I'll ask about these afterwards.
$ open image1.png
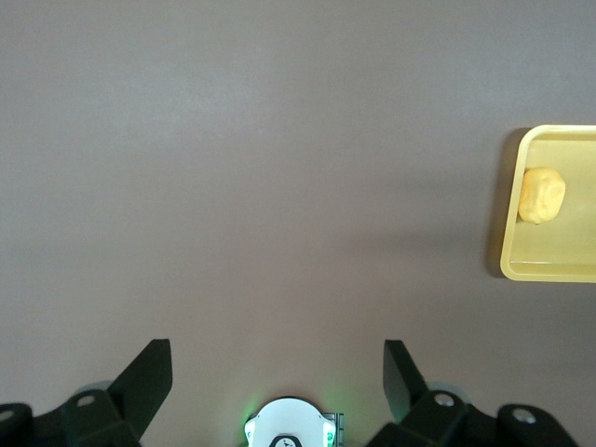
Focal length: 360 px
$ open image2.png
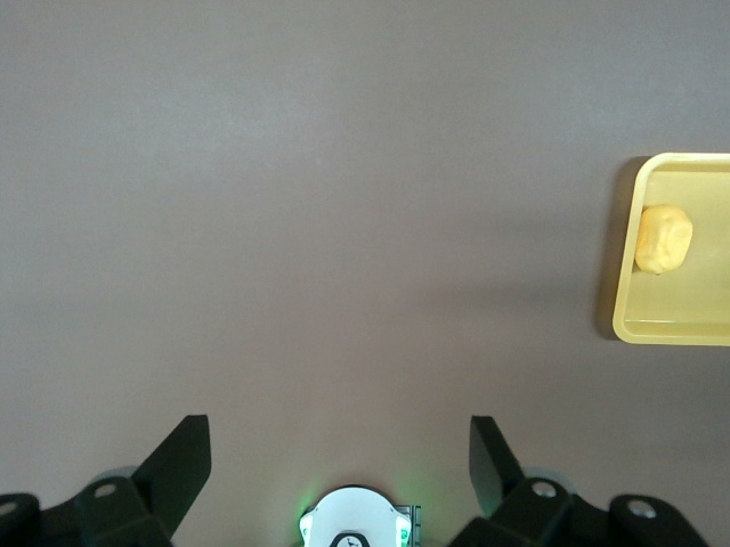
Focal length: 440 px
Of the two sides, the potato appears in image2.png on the right.
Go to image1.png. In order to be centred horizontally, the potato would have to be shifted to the left.
